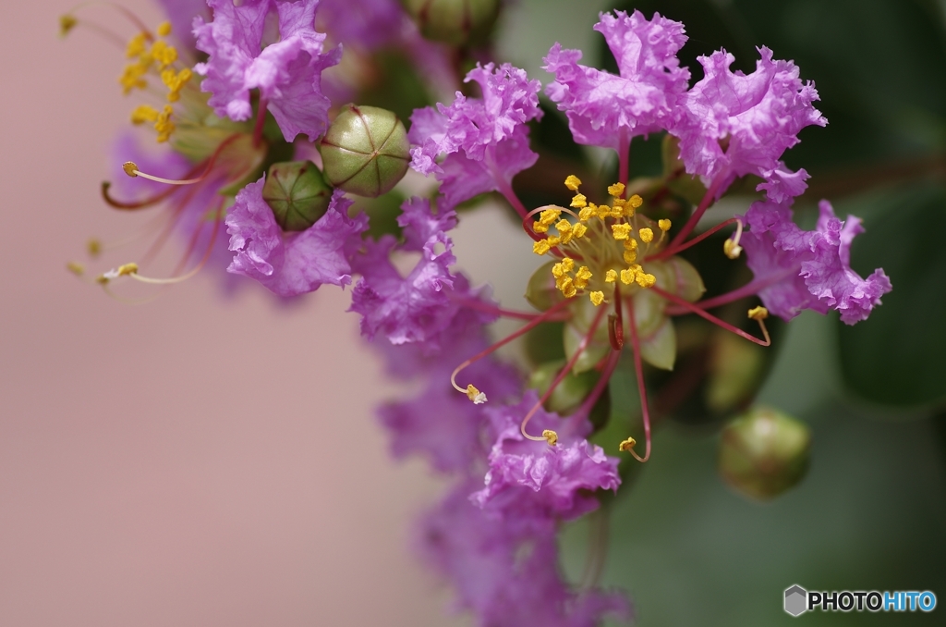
What's the depth of the round green seed pod at 365,151 in this frame (cm)? No need to be exact.
13 cm.
depth from camera for the ruffled purple petal at 746,122
(in cm) No need to be exact.
13 cm.
The spot at pixel 383,292 vs the spot at pixel 888,178: is the first one nearer the camera? Reply YES or NO.
YES.
Determine whether the spot at pixel 712,98 is located at a distance greater than 8 cm from the camera. Reply YES or NO.
YES.
What's the distance to the spot at pixel 507,508 from the camera position (cm)? No need to be exact.
14 cm.
Now find how far the spot at pixel 507,508 is from the round green seed pod at 365,151. (in cm) No need to be exact.
4 cm.
